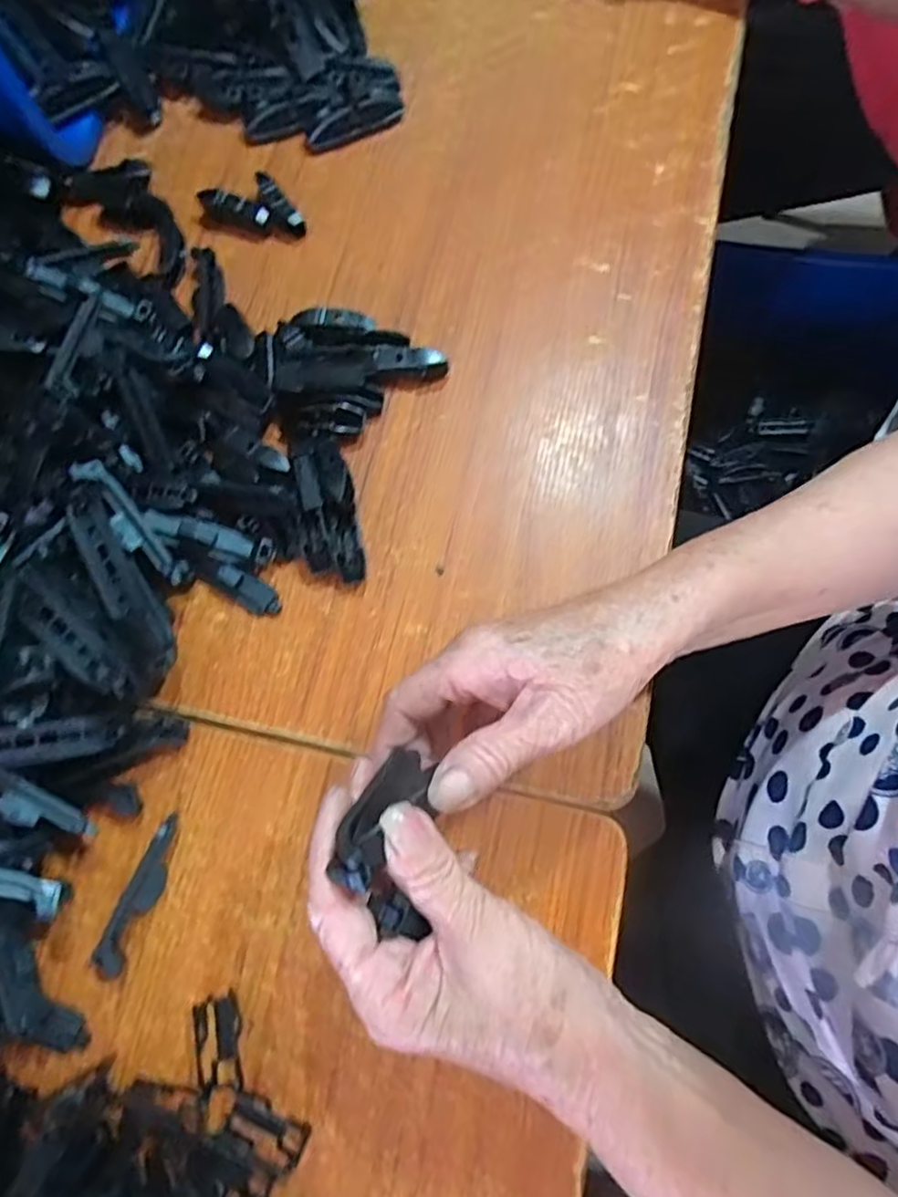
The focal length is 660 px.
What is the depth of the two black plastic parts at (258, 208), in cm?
44.4
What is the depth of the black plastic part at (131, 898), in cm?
33.1
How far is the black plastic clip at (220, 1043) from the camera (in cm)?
31.4
